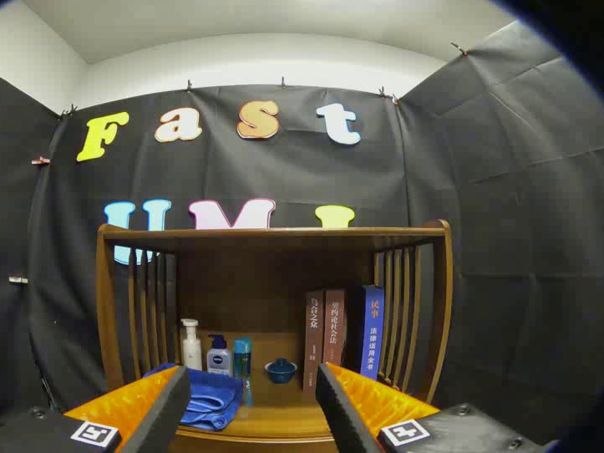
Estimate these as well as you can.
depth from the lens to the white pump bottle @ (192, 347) Approx. 0.504 metres.
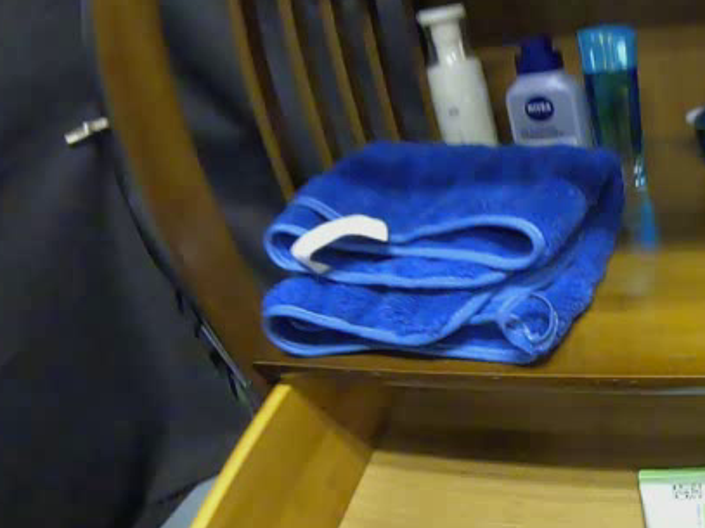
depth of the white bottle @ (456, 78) Approx. 0.400 metres.
